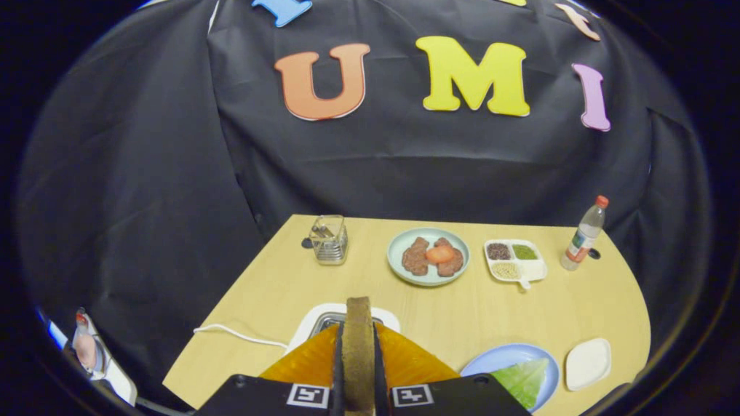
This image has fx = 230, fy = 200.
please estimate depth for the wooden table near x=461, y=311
It's 39.9 cm away.
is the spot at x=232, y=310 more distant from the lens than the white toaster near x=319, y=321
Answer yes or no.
Yes.
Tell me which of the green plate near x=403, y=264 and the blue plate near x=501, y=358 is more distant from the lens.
That would be the green plate.
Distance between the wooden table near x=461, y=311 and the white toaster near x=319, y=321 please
It comes to 30.0 cm.
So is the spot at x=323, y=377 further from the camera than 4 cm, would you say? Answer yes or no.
Yes.
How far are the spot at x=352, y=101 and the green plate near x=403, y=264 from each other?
The distance is about 57.8 cm.
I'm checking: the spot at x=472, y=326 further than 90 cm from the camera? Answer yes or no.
No.
